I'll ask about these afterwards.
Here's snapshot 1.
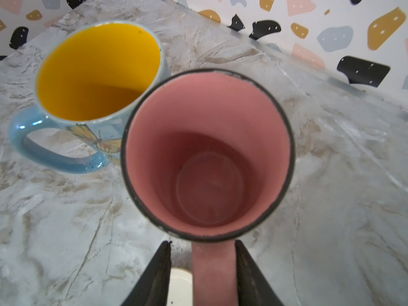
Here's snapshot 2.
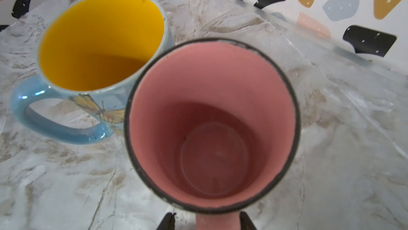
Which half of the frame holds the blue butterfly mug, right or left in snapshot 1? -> left
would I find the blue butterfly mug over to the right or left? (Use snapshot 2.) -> left
